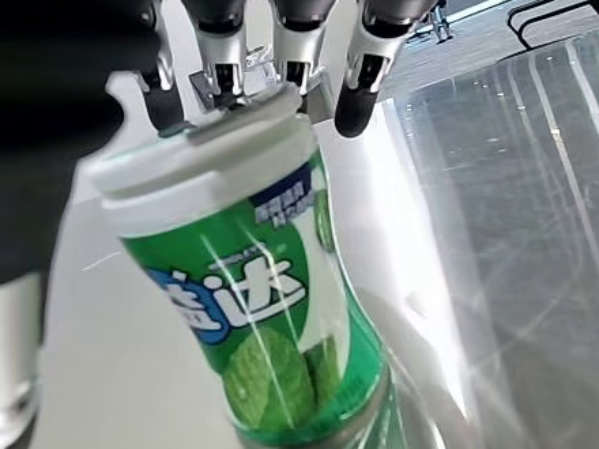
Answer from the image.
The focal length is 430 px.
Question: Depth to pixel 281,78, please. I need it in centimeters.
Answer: 15.4

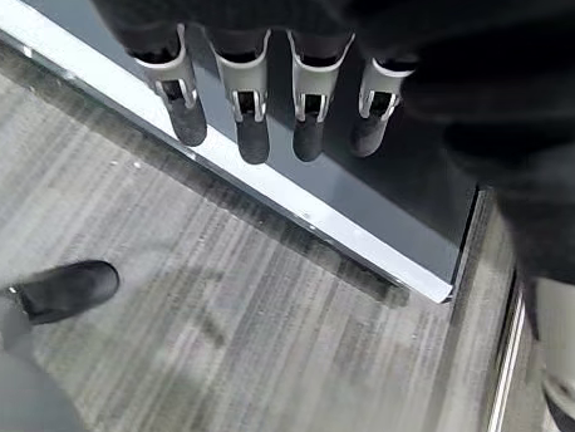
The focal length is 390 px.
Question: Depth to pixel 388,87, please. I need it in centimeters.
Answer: 13.7

